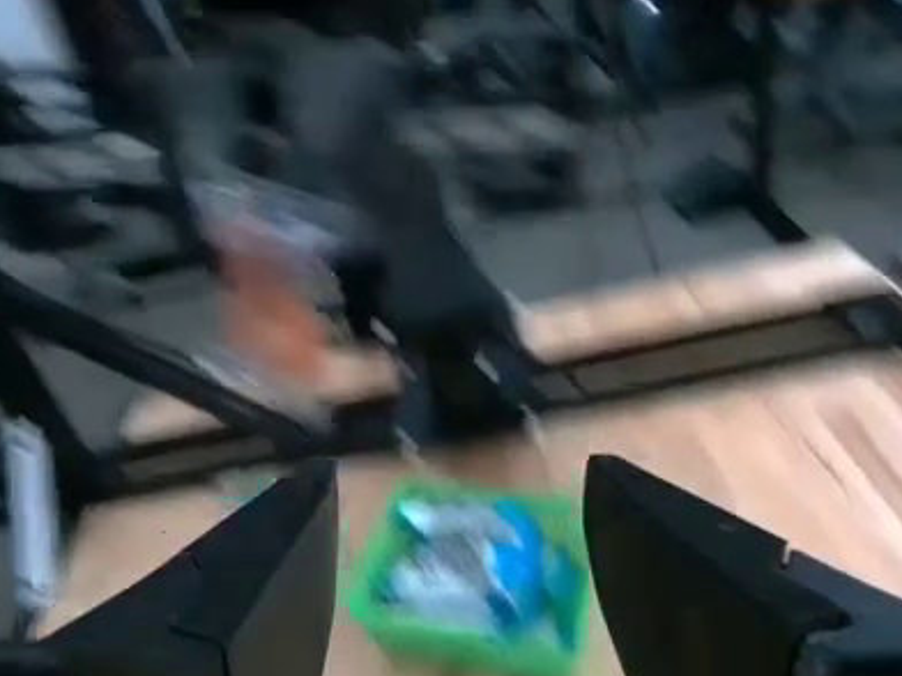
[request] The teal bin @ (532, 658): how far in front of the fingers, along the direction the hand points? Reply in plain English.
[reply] Measured along the approach axis, the fingertips are short of the teal bin @ (532, 658) by 0.243 m.
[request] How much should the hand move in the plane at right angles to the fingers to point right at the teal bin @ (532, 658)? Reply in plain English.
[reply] The end effector points straight at the teal bin @ (532, 658) after shifting 0.064 m right and 0.256 m down.
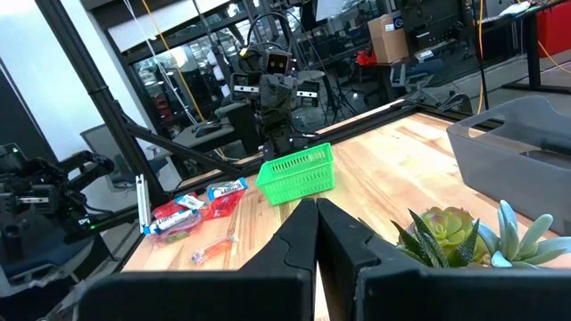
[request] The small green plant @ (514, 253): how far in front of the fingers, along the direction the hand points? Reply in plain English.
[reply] Measured along the approach axis, the fingertips are short of the small green plant @ (514, 253) by 0.056 m.
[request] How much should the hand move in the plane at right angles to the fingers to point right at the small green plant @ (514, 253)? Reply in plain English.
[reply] The end effector points straight at the small green plant @ (514, 253) after shifting 0.133 m right and 0.066 m down.
